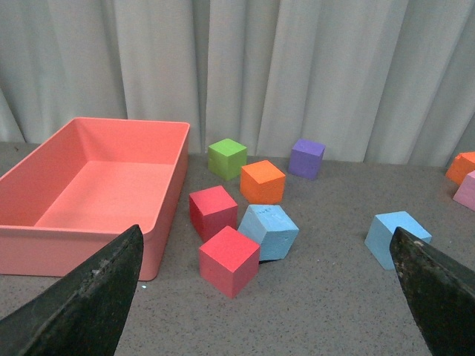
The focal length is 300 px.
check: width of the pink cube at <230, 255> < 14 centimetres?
yes

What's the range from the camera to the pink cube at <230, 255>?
approximately 38.1 centimetres

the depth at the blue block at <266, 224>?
approximately 41.7 centimetres

